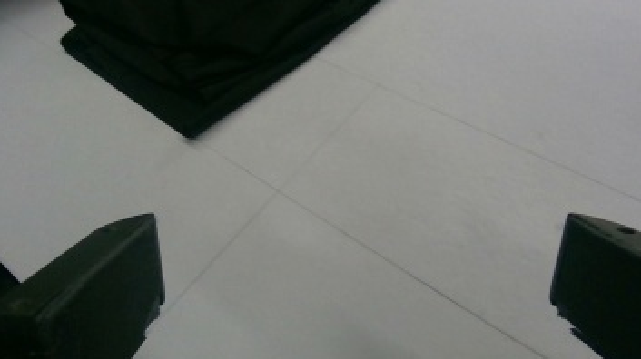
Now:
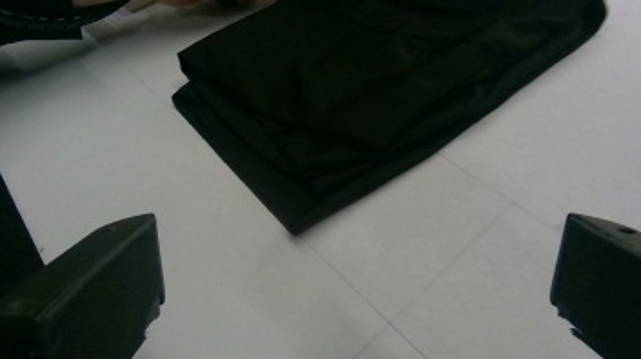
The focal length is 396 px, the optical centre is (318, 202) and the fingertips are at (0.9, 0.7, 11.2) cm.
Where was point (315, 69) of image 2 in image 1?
[197, 0]
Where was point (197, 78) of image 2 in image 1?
[83, 21]
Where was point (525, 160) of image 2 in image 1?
[388, 52]
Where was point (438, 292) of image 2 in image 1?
[318, 161]
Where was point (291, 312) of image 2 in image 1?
[192, 198]
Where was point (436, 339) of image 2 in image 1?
[318, 196]
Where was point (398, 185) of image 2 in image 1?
[281, 86]
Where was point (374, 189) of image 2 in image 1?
[260, 92]
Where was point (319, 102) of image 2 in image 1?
[201, 25]
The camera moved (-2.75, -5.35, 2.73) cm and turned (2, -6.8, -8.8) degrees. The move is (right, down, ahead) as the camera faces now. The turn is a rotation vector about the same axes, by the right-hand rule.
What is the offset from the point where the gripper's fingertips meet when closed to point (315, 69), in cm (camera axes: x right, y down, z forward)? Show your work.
Match in image 1: (197, 0)
Lens distortion: small
Corrected for the turn = (197, 0) rotated by (-2, 6.8, 8.8) degrees = (278, 10)
Shift in y = 10 - 69 = -59 px
Pixels from centre = 10 - 202 = -192 px
Depth = (focal length * move down - pixels from centre * move ahead) / shift = (396 * (-5.35) - (-192) * 2.73) / (-59) = (-2118.6 - (-524.16)) / (-59) = -1594.44 / (-59) = 27.0 cm
Right of the camera = (x - centre x) * depth / focal length = (315 - 318) * 27.0 / 396 = -0.2 cm
Down from the camera = (y - centre y) * depth / focal length = (69 - 202) * 27.0 / 396 = -9.1 cm
From the fingertips = (right, down, depth) - fingertips = (-0.2, -9.1, 27.0) - (0.9, 0.7, 11.2) = (-1.1, -9.8, 15.8) cm
Between the fingers? no
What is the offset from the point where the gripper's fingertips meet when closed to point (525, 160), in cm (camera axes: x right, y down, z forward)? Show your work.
Match in image 1: (388, 52)
Lens distortion: small
Corrected for the turn = (388, 52) rotated by (-2, 6.8, 8.8) degrees = (458, 79)
Shift in y = 79 - 160 = -81 px
Pixels from centre = 79 - 202 = -123 px
Depth = (focal length * move down - pixels from centre * move ahead) / shift = (396 * (-5.35) - (-123) * 2.73) / (-81) = (-2118.6 - (-335.79)) / (-81) = -1782.81 / (-81) = 22.0 cm
Right of the camera = (x - centre x) * depth / focal length = (525 - 318) * 22.0 / 396 = 11.5 cm
Down from the camera = (y - centre y) * depth / focal length = (160 - 202) * 22.0 / 396 = -2.3 cm
From the fingertips = (right, down, depth) - fingertips = (11.5, -2.3, 22.0) - (0.9, 0.7, 11.2) = (10.6, -3.0, 10.8) cm
Between the fingers? no
